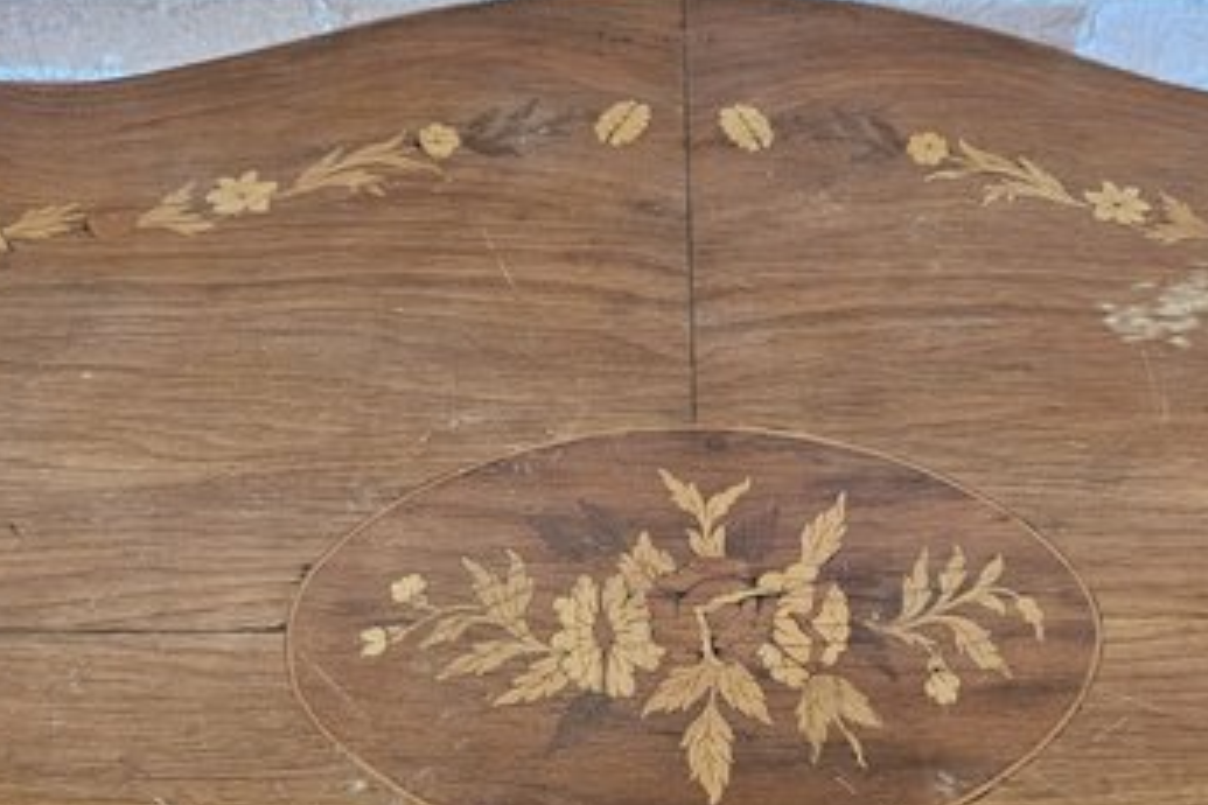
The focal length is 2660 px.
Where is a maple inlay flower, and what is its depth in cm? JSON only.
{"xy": [604, 635], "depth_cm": 116.7}
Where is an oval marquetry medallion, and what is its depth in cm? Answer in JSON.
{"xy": [691, 642], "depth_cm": 116.7}
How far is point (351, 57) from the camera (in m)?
1.38
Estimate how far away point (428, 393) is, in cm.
123.7
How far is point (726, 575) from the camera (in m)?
1.18
